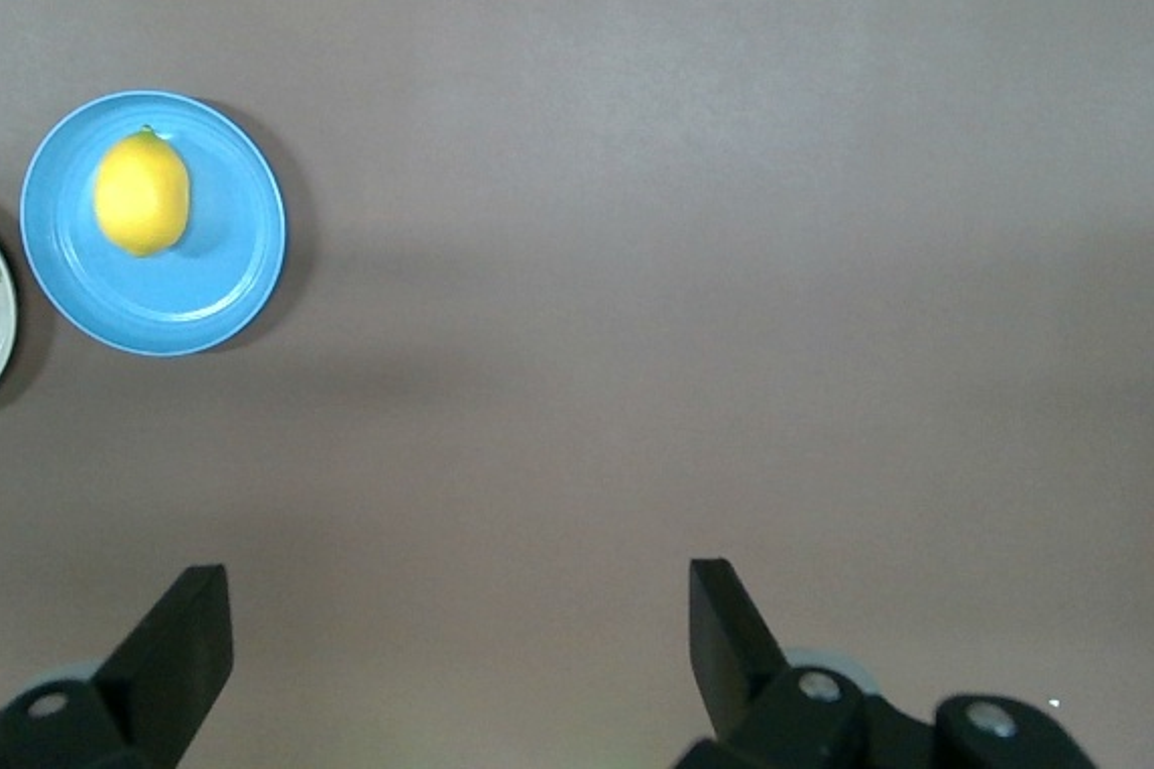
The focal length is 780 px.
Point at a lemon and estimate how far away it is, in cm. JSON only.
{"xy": [142, 194], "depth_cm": 52.9}
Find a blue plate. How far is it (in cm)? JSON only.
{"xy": [218, 293], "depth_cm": 59.6}
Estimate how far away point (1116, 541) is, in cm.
63.1
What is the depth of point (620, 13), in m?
0.573
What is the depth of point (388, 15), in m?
0.576
